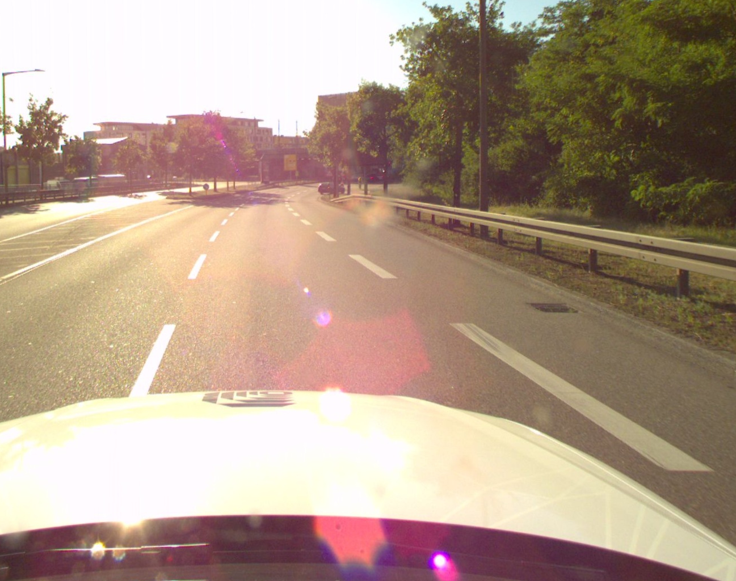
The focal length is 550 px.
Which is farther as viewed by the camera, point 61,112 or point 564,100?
point 61,112

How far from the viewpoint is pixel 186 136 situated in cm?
4754

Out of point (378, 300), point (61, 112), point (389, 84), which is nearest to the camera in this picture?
point (378, 300)

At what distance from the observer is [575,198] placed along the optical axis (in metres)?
22.7

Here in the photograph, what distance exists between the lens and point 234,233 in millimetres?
17022

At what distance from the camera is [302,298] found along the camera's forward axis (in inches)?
297

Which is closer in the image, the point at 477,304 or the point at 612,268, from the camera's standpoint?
the point at 477,304

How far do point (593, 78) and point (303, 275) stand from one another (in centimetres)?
1129

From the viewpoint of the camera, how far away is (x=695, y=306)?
684 centimetres

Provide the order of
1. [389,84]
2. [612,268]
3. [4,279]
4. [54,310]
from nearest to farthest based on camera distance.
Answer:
[54,310], [4,279], [612,268], [389,84]

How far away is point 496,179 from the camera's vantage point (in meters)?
29.0

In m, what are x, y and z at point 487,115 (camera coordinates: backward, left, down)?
(-16.64, -3.39, -5.06)

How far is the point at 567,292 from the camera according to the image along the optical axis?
26.5 ft

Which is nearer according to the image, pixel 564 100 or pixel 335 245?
pixel 335 245

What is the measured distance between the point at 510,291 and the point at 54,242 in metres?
11.1

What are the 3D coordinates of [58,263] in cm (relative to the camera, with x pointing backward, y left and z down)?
(-989, 604, -41)

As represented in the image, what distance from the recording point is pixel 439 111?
51.2ft

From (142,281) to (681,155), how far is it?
53.2 feet

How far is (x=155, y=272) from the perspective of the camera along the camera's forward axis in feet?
30.2

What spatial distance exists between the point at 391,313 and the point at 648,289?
326cm

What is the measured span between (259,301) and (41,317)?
106 inches

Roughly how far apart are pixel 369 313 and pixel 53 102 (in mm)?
40035

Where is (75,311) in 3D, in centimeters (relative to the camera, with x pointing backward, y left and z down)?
(-625, 354, 32)
